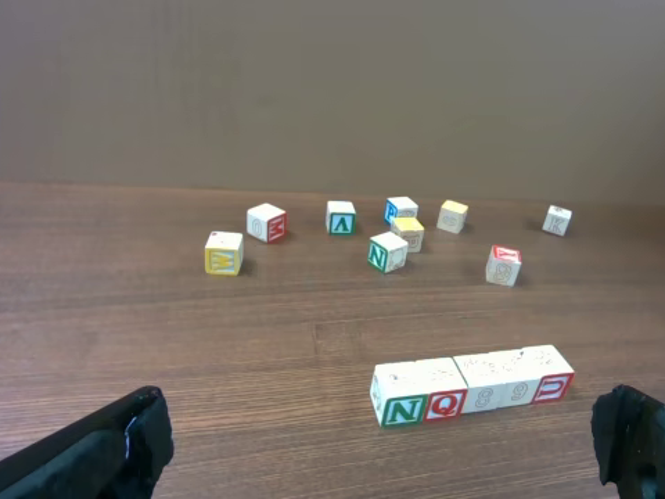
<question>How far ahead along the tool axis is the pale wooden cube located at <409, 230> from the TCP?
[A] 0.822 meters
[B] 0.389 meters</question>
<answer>B</answer>
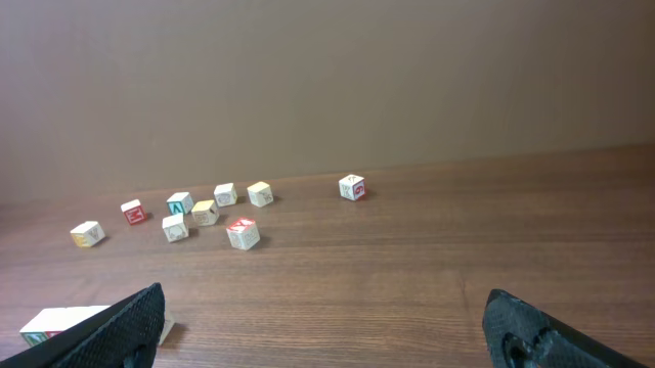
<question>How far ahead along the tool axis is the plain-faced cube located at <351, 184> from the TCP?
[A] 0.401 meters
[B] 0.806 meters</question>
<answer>A</answer>
